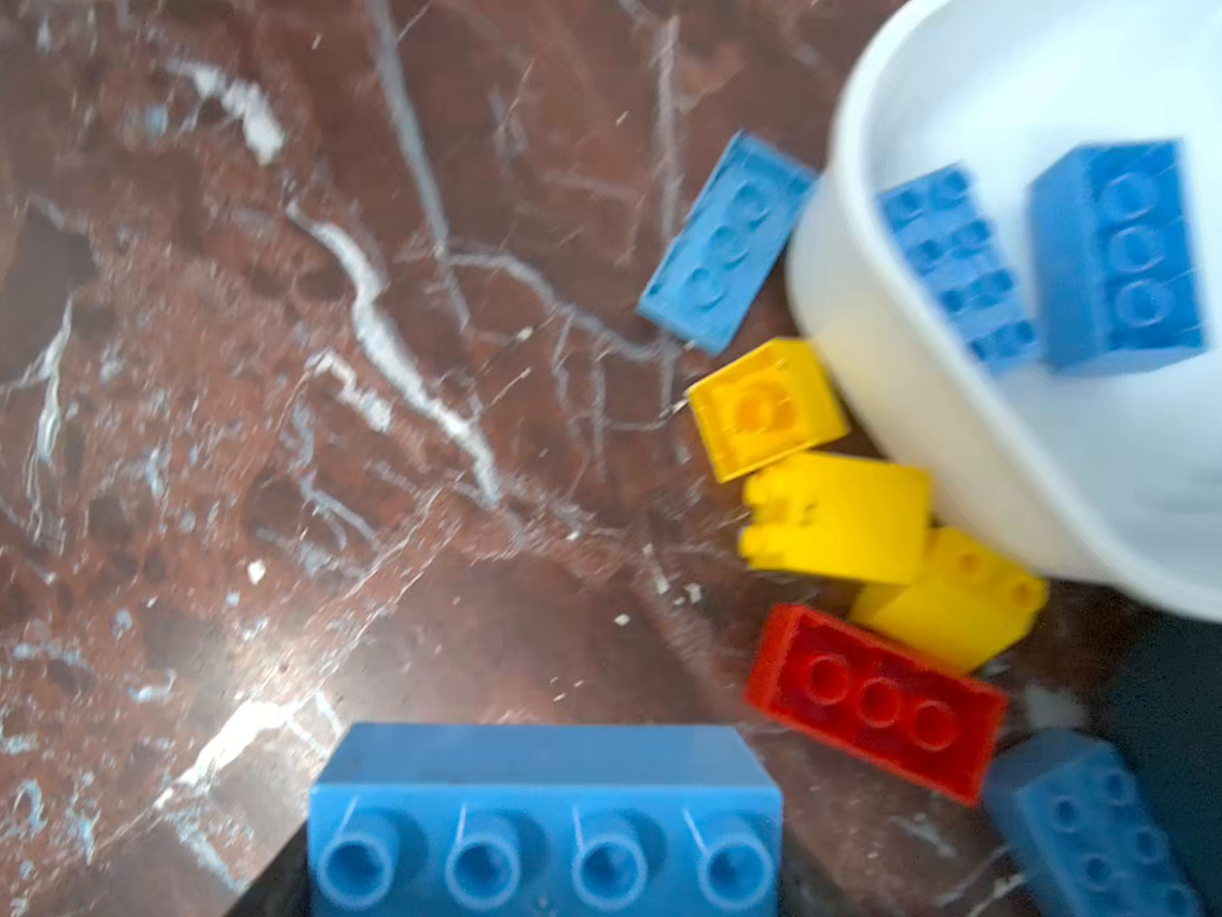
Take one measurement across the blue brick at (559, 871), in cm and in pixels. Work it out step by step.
Real size: about 5.8 cm
Edges: (311, 871), (778, 871)
Apparent size = 778 - 311 = 467 px
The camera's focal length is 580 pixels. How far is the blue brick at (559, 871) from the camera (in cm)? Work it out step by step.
Depth = focal length * real size / apparent size = 580 * 5.8 / 467 = 7.2 cm
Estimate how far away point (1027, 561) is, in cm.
16.2
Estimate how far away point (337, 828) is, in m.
0.074
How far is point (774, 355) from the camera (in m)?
0.172
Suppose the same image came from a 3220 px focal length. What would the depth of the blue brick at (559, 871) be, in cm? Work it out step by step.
Depth = focal length * real size / apparent size = 3220 * 5.8 / 467 = 40.0 cm
